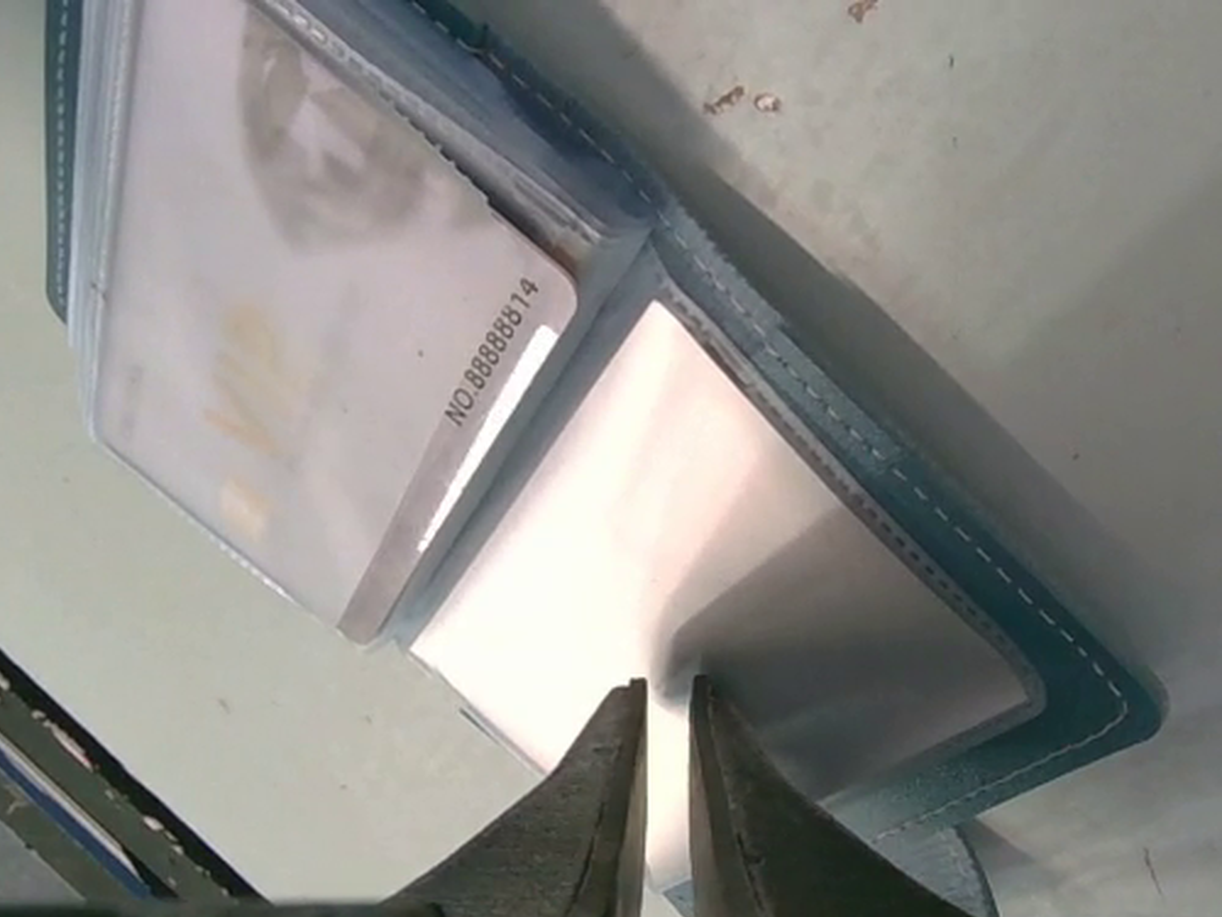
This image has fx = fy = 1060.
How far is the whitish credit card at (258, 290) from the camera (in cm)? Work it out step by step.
Real span ≈ 5.6 cm
Edges: (120, 184), (477, 457)
Span in pixels = √((477 - 120)² + (457 - 184)²) = 449 px
Distance = focal length × real span / span in pixels = 1060 × 5.6 / 449 = 13.2 cm
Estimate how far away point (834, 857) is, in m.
0.087
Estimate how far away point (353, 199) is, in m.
0.113
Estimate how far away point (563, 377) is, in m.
0.125
